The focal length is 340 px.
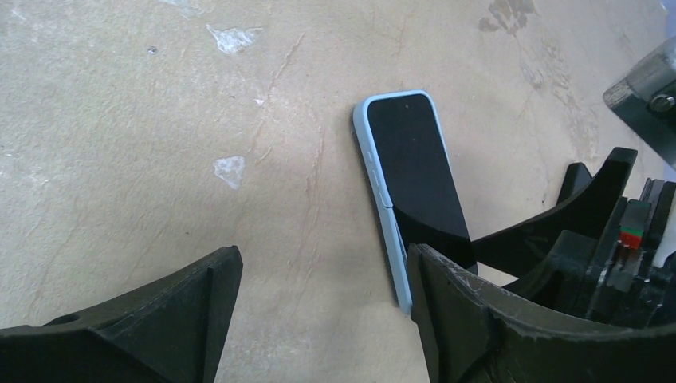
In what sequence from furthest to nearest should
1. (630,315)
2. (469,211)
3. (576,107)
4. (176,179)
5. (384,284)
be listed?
(576,107)
(469,211)
(384,284)
(176,179)
(630,315)

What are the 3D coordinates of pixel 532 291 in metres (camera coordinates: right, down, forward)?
(0.073, 0.037, 0.131)

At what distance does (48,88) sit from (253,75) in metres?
0.089

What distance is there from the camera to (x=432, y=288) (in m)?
0.119

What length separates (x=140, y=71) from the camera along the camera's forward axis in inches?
6.15

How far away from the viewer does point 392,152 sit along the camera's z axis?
0.224 meters

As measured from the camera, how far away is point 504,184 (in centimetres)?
32.2

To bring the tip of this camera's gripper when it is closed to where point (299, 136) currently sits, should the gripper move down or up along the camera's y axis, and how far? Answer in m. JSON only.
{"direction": "up", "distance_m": 0.059}

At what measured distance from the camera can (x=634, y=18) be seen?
0.555m

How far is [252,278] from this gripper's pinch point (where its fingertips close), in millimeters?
57

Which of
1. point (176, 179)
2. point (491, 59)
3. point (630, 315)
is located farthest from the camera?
point (491, 59)

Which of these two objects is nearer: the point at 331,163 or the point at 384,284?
the point at 331,163

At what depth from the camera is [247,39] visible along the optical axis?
0.186 metres

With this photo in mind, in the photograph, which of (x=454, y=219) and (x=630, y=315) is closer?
(x=630, y=315)

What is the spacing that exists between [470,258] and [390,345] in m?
0.088

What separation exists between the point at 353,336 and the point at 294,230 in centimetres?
8.1

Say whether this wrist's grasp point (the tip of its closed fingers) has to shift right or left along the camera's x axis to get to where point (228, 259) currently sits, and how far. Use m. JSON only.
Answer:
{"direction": "left", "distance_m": 0.036}

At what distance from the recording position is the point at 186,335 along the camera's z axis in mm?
96

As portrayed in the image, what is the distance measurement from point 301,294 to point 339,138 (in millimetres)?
98

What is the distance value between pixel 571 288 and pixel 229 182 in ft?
0.516

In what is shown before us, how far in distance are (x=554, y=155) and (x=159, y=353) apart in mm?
421

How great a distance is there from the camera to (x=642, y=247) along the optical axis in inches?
4.92

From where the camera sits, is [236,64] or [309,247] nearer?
[236,64]

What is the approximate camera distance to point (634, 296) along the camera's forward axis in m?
0.117

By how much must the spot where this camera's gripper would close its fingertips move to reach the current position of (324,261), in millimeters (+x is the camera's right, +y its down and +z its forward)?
(-3, 15, 61)

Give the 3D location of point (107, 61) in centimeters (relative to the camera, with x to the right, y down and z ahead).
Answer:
(-10.4, -5.9, 14.9)

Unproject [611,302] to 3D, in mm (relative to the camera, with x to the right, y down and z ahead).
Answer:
(95, 38, 120)
